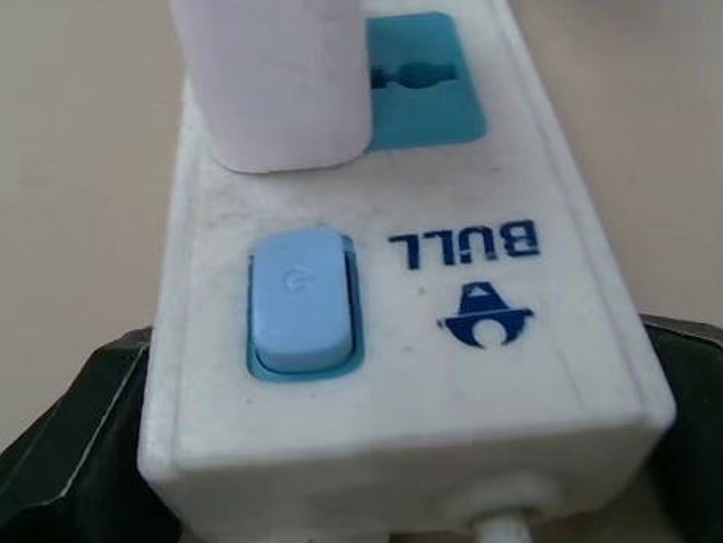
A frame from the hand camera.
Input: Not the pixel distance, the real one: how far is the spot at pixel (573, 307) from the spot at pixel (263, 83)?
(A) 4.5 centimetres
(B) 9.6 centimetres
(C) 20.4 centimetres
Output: A
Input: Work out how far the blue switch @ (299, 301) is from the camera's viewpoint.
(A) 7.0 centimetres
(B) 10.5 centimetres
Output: A
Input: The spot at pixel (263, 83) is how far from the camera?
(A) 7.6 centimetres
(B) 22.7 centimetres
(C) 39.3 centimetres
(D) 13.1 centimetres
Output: A
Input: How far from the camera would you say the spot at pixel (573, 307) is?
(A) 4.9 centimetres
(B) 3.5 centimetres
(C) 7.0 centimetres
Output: C
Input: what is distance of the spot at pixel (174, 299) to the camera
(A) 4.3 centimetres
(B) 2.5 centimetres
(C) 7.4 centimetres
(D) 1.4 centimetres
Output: C
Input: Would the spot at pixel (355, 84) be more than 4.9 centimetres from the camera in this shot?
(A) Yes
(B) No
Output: A
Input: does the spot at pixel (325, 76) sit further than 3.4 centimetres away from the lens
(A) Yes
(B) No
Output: A
